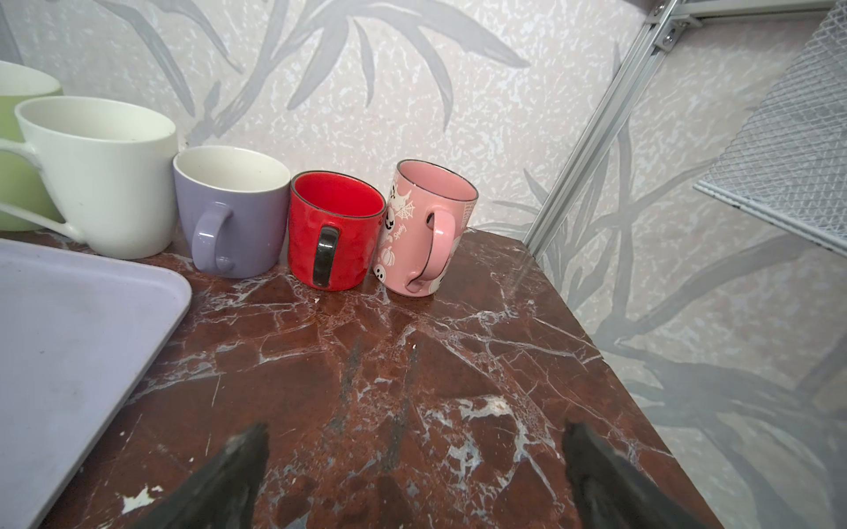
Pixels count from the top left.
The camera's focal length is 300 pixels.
The approach depth from the fingertips to the handle at (213, 265) is about 0.136 meters.
The arm's lateral step to align the jaws with the handle at (213, 265) is 0.143 meters to the left.
Looking through the camera, the lavender tray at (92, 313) is about 0.207 meters away.
Looking down the gripper's axis, the fingertips are behind the mug at (433, 197) by 0.198 meters.
From the hand camera's perspective, the mug at (433, 197) is offset from the gripper centerline by 0.020 meters up.
To grasp the lavender tray, the jaws have to slide left.
